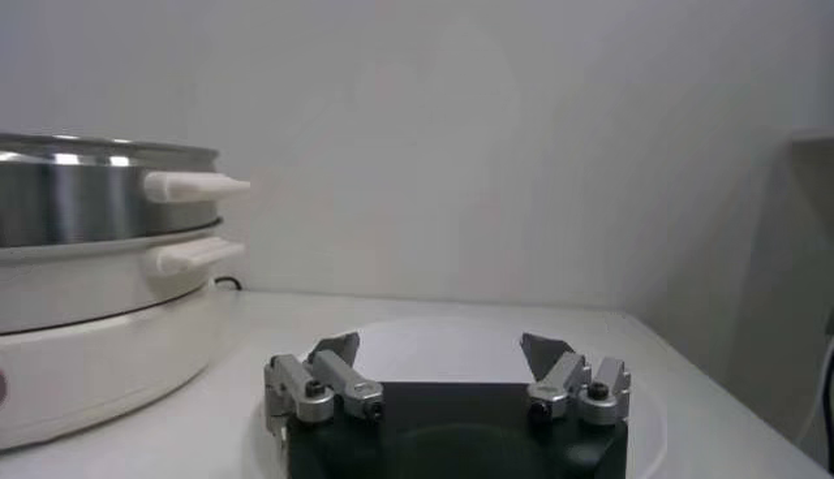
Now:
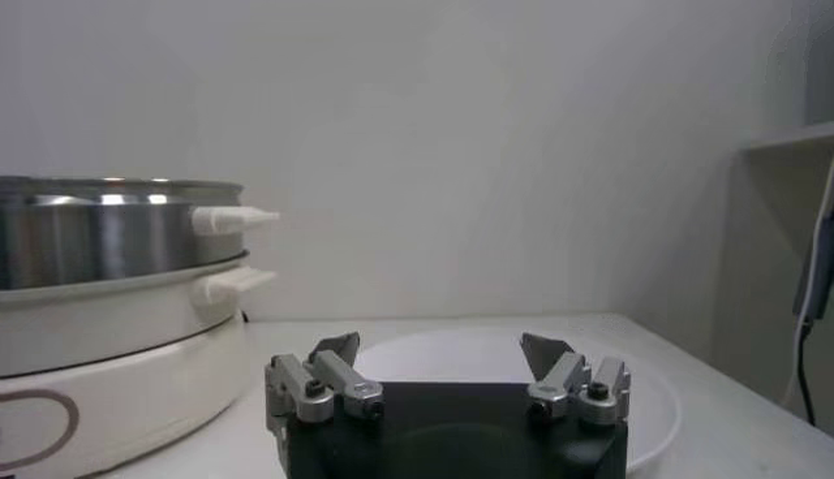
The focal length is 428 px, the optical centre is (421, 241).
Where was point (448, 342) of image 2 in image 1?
[432, 332]
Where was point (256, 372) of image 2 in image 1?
[230, 345]
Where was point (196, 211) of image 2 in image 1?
[148, 176]
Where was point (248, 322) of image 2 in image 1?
[239, 289]
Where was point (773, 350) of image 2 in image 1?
[796, 366]
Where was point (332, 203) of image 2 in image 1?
[331, 174]
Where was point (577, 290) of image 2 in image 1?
[585, 284]
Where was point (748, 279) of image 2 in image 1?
[777, 287]
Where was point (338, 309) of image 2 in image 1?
[331, 283]
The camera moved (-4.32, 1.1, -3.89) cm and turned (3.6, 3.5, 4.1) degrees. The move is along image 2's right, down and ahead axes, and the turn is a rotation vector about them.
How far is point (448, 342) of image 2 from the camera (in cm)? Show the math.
Match in image 1: (432, 332)
Lens distortion: small
Without the rotation = (432, 332) rotated by (-3.6, -3.5, -4.1) degrees = (413, 360)
Shift in x = 413 - 448 = -35 px
Pixels from centre = 413 - 421 = -8 px
Depth = (focal length × move right - pixels from centre × move ahead) / shift = (428 × (-4.32) - (-8) × (-3.89)) / (-35) = (-1848.96 - 31.12) / (-35) = -1880.08 / (-35) = 53.7 cm
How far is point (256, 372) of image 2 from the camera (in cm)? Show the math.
Match in image 1: (230, 345)
Lens distortion: small
Without the rotation = (230, 345) rotated by (-3.6, -3.5, -4.1) degrees = (203, 393)
Shift in x = 203 - 256 = -53 px
Pixels from centre = 203 - 421 = -218 px
Depth = (focal length × move right - pixels from centre × move ahead) / shift = (428 × (-4.32) - (-218) × (-3.89)) / (-53) = (-1848.96 - 848.02) / (-53) = -2696.98 / (-53) = 50.9 cm
